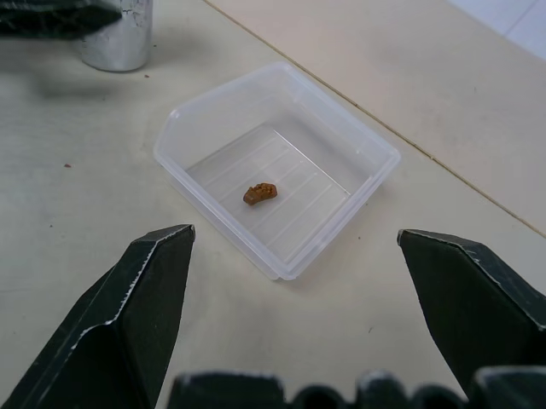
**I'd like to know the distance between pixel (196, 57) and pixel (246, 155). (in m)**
Somewhere around 0.108m.

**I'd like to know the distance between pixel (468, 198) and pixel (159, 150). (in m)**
Somewhere around 0.241m.

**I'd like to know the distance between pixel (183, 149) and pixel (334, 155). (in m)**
Somewhere around 0.109m.

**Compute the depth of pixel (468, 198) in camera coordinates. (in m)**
0.273m from the camera.

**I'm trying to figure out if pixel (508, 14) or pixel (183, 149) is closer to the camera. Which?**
Pretty sure it's pixel (183, 149).

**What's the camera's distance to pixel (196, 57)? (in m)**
0.272m from the camera.

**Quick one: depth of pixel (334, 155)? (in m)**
Pixel (334, 155) sits about 0.249m away.

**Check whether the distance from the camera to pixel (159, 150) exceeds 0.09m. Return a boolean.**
True

